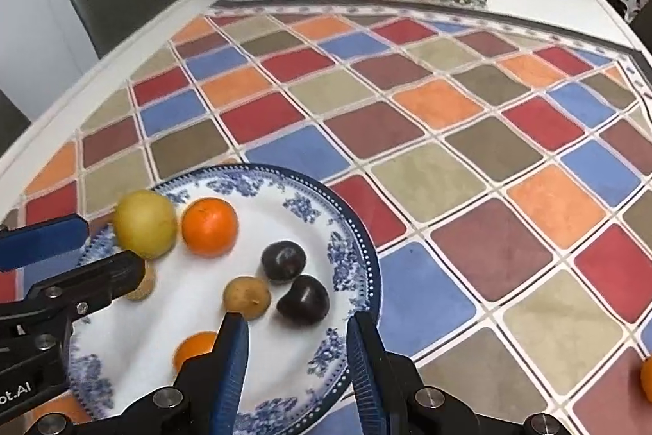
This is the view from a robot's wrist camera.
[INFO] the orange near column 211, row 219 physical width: 3.8 cm
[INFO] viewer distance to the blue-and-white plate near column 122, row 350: 22.8 cm
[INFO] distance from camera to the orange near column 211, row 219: 25.2 cm
